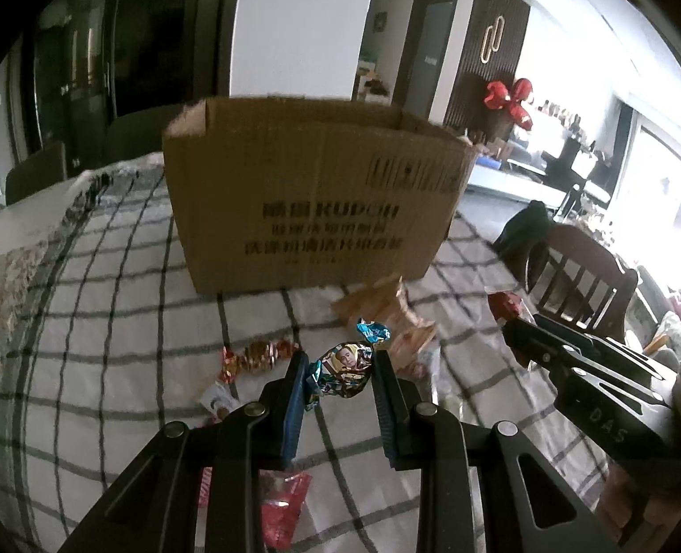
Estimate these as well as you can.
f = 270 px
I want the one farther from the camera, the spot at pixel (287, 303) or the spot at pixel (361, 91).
spot at pixel (361, 91)

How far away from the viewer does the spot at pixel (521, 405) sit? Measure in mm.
189

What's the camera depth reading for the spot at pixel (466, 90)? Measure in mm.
1823

